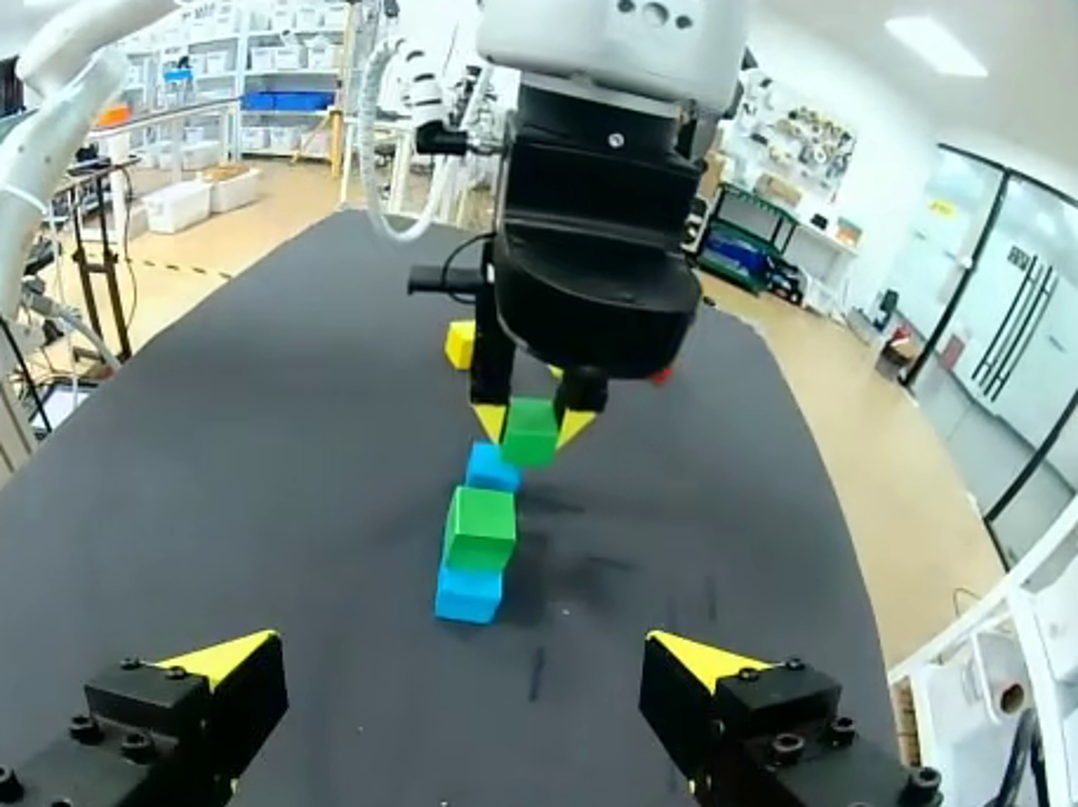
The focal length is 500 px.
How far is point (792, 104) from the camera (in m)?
2.618
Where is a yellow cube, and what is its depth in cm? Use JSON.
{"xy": [457, 330], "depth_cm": 41.4}
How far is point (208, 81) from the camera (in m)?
2.882
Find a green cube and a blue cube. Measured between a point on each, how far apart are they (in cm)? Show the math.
Green cube: at (483, 518), depth ≈ 23.7 cm
Blue cube: at (469, 598), depth ≈ 24.4 cm
Difference across the image ≈ 4.2 cm
Depth difference = 24.4 − 23.7 = 0.7 cm
Total distance = √(difference across the image² + depth difference²) = √(4.2² + 0.7²) = 4.3 cm
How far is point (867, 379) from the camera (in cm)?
272.4
